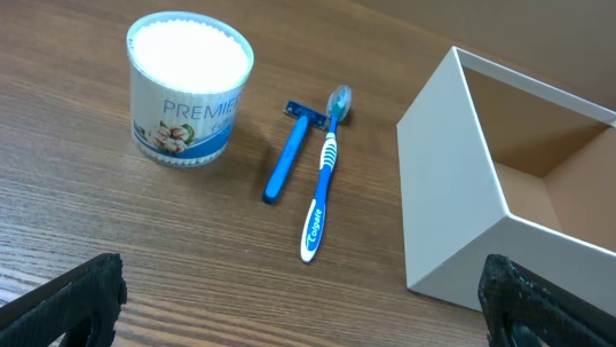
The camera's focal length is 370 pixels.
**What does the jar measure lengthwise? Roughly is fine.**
11 centimetres

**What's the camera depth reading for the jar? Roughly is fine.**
22 centimetres

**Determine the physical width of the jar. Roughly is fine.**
7 centimetres

